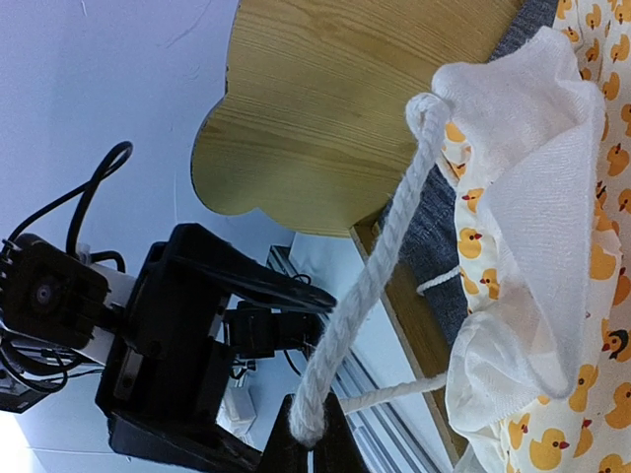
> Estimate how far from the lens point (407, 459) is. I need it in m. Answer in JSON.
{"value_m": 0.335}
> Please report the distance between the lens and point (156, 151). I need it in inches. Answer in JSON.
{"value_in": 20.9}
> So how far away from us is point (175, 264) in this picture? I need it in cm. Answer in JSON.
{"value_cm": 16.1}
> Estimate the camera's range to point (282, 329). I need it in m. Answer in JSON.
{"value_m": 0.528}
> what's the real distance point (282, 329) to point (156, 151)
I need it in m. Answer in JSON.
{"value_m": 0.369}
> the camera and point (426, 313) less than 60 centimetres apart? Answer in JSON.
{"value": true}
